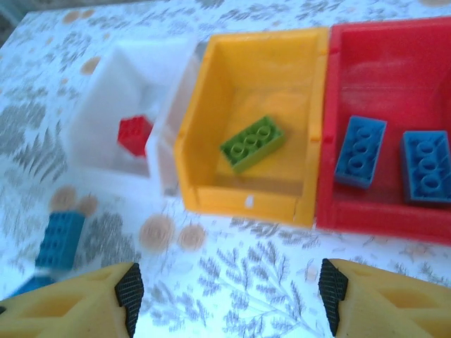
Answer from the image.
**Question:** How far is the red lego at pixel (135, 129) laterally from where the fingertips are? Report lengths in centimeters. Format: JSON Use signs: + is left.
**Answer:** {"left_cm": 10.3}

**Question:** How far is the small blue brick at pixel (58, 246) laterally from where the fingertips are? Report lengths in centimeters. Format: JSON Positive means left.
**Answer:** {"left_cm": 18.2}

**Question:** How far is the green lego at pixel (262, 137) laterally from where the fingertips are? Report lengths in centimeters. Format: JSON Positive means left.
**Answer:** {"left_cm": -3.6}

**Question:** What's the approach distance from the fingertips to the red lego at pixel (135, 129)? Report lengths in centimeters. Format: JSON
**Answer:** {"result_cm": 22.9}

**Question:** Along the approach direction, how far must the gripper still advance to reach the green lego at pixel (262, 137)? Report lengths in centimeters. Format: JSON
**Answer:** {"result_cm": 20.0}

**Question:** Is the small blue brick at pixel (58, 246) beyond where the jaws end up after a 30 cm advance along their pointing direction? Format: JSON
**Answer:** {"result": false}

